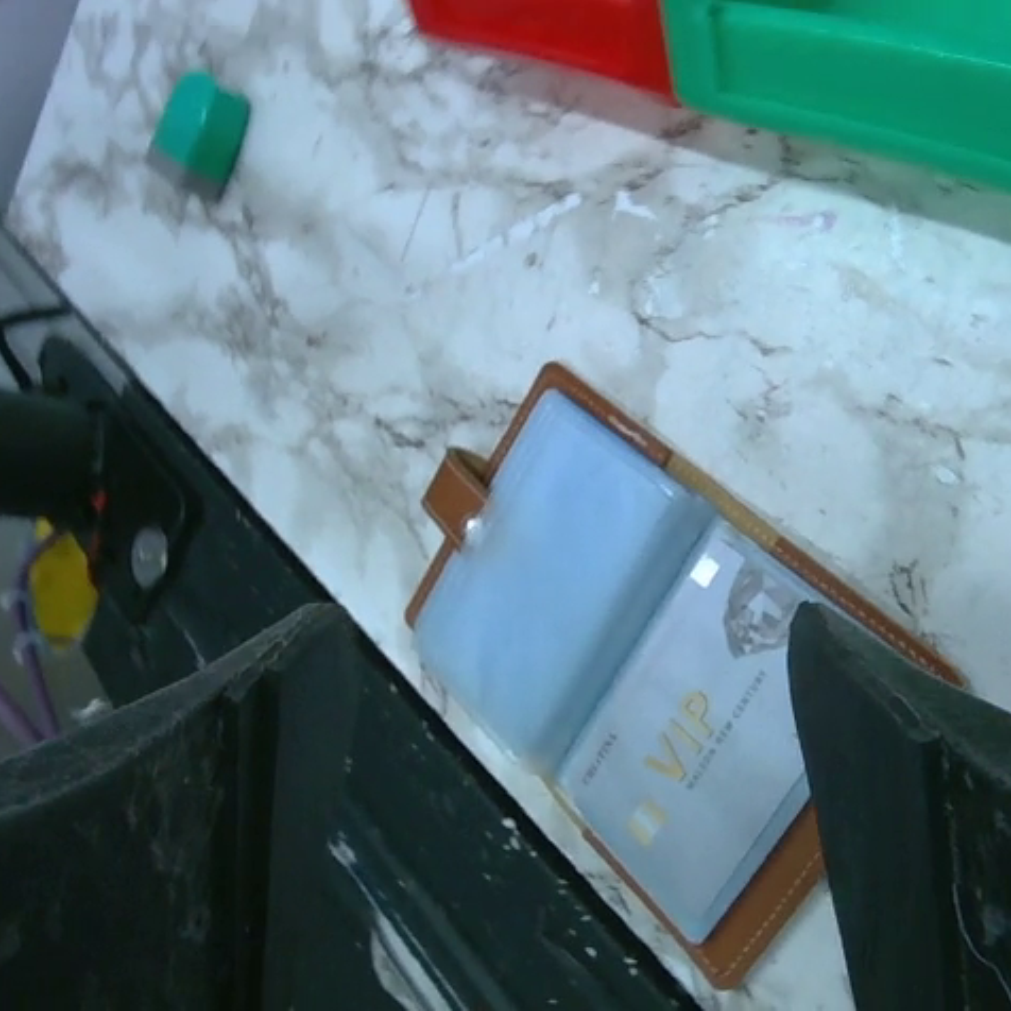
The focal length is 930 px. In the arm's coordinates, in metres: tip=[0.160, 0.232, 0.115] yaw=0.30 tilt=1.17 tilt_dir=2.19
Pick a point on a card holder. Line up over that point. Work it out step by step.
Card holder: at (587, 523)
Going straight down, the gripper lands at: (832, 642)
Gap right in the picture ≈ -0.064 m
Gap up in the picture ≈ 0.036 m
Picture right, in the arm's axes = (cos(yaw), sin(yaw)) = (cos(0.30), sin(0.30)) = (0.955, 0.296)
Picture up, in the arm's axes = (-sin(yaw), cos(yaw)) = (-0.296, 0.955)
Move = gap right × picture right + gap up × picture up = -0.064 × (0.955, 0.296) + 0.036 × (-0.296, 0.955) = (-0.072, 0.015) m
Target = tip + move = (0.160, 0.232) + (-0.072, 0.015) = (0.088, 0.247) m
Distance to move = √((-0.072)² + 0.015²) = 0.074 m
Lined up to begin with (within 0.02 m)? 0.074 ≥ 0.02, so no
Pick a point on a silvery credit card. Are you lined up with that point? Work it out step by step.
Silvery credit card: at (680, 772)
Going straight down, the gripper lands at: (832, 642)
Gap right in the picture ≈ -0.041 m
Gap up in the picture ≈ -0.032 m
Picture right, in the arm's axes = (cos(yaw), sin(yaw)) = (cos(0.30), sin(0.30)) = (0.955, 0.296)
Picture up, in the arm's axes = (-sin(yaw), cos(yaw)) = (-0.296, 0.955)
Move = gap right × picture right + gap up × picture up = -0.041 × (0.955, 0.296) + (-0.032) × (-0.296, 0.955) = (-0.030, -0.043) m
Target = tip + move = (0.160, 0.232) + (-0.030, -0.043) = (0.130, 0.189) m
Distance to move = √((-0.030)² + (-0.043)²) = 0.052 m
Lined up (within 0.02 m)? 0.052 ≥ 0.02, so no
